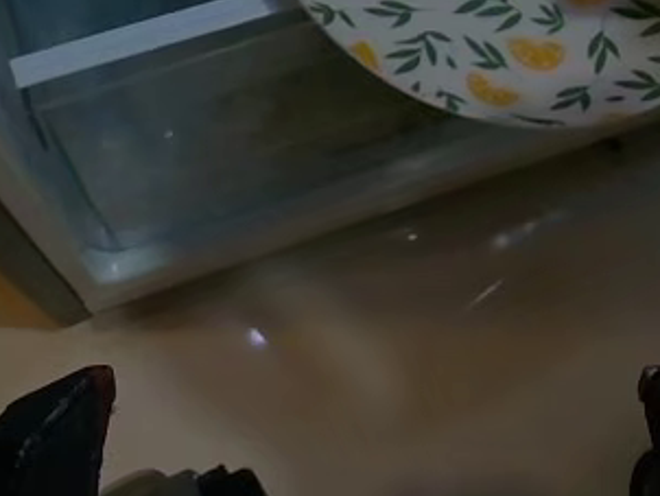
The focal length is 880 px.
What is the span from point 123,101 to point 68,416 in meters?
0.188

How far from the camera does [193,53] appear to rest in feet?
0.838

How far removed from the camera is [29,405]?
9.1 centimetres

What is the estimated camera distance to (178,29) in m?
0.247

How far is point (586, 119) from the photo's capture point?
0.242 metres

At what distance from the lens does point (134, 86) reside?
0.857ft

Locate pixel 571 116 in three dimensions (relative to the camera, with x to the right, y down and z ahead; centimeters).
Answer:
(6.6, -3.6, 24.2)

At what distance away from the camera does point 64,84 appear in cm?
24.6

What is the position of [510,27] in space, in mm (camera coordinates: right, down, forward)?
(50, -62, 249)

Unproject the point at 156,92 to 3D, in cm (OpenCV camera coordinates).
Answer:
(-5.4, -4.7, 27.0)

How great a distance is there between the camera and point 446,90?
238 millimetres

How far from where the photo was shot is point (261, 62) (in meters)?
0.274

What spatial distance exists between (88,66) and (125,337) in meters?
0.268

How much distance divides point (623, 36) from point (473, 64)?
0.046 m

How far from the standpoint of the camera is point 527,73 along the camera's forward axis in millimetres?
245
